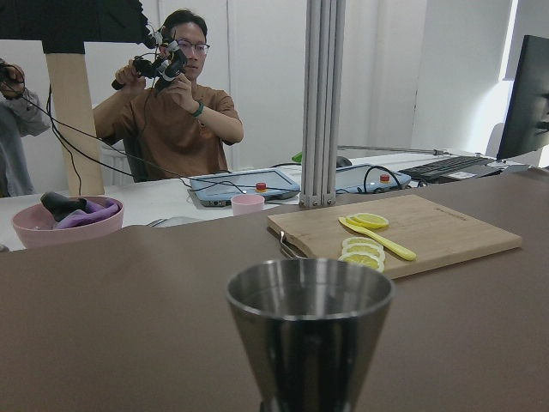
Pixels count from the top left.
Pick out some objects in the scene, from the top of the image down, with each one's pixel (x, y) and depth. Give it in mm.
1. black monitor: [526, 128], 1129 mm
2. black keyboard: [431, 172], 1361 mm
3. light blue electronic device: [348, 178], 1273 mm
4. light blue electronic device: [217, 190], 1144 mm
5. pink cup: [241, 203], 917 mm
6. purple cloth: [93, 213], 749 mm
7. lemon slice: [369, 221], 639 mm
8. pink bowl: [30, 224], 774 mm
9. wooden cutting board: [439, 235], 618 mm
10. lemon slice: [353, 239], 583 mm
11. lemon slice: [378, 251], 539 mm
12. yellow knife: [407, 254], 533 mm
13. lemon slice: [372, 261], 512 mm

